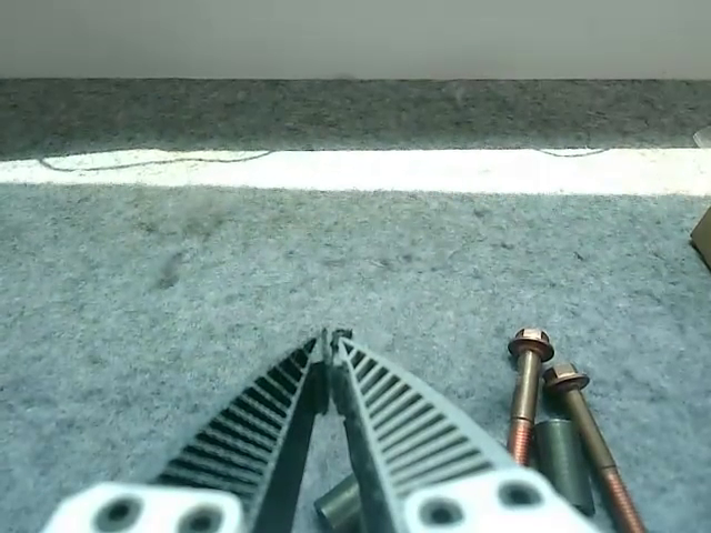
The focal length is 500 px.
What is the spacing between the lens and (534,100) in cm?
41.3

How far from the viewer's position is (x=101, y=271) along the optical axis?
0.894 feet

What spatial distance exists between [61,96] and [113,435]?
0.997 feet

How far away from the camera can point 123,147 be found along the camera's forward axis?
351 millimetres

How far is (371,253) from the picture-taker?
28.8cm

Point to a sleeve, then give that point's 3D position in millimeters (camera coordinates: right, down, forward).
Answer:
[560,461], at (80, 76, 196)

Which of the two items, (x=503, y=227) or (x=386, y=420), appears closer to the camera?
(x=386, y=420)

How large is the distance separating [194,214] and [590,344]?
9.14 inches

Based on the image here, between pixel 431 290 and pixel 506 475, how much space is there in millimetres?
197

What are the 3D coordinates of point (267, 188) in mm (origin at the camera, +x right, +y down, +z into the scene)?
(-57, -50, 326)

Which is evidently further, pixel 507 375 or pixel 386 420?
pixel 507 375

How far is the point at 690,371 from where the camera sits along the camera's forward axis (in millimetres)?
241

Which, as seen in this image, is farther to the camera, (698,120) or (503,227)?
(698,120)

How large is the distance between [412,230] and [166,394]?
163 mm

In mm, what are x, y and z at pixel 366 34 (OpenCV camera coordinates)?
(9, -186, 406)

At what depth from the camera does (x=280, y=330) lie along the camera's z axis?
249 millimetres

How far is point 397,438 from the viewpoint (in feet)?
0.310

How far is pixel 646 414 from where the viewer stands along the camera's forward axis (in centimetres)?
22.5
